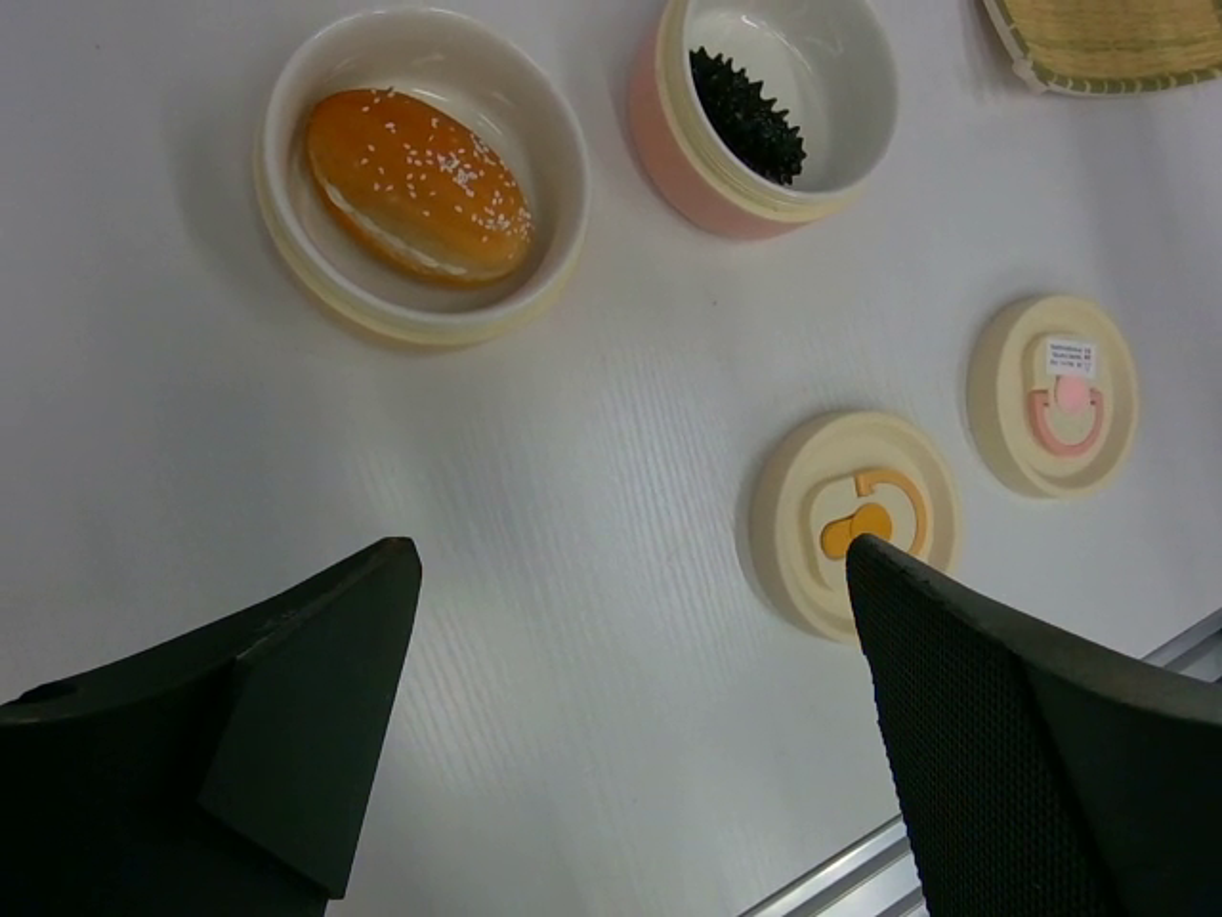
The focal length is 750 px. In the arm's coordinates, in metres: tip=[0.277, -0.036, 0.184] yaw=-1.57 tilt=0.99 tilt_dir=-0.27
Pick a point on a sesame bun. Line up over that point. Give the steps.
Sesame bun: at (417, 190)
Where the gripper would land: (479, 531)
Gap right in the image ≈ -0.032 m
Gap up in the image ≈ 0.113 m
Image right, in the arm's axes = (cos(yaw), sin(yaw)) = (cos(-1.57), sin(-1.57)) = (0.001, -1.000)
Image up, in the arm's axes = (-sin(yaw), cos(yaw)) = (1.000, 0.001)
Move = gap right × image right + gap up × image up = -0.032 × (0.001, -1.000) + 0.113 × (1.000, 0.001) = (0.113, 0.032) m
Goal = tip + move = (0.277, -0.036) + (0.113, 0.032) = (0.390, -0.004) m
Distance to move = √(0.113² + 0.032²) = 0.117 m
Lined up before moving (within 0.02 m)? 0.117 ≥ 0.02, so no
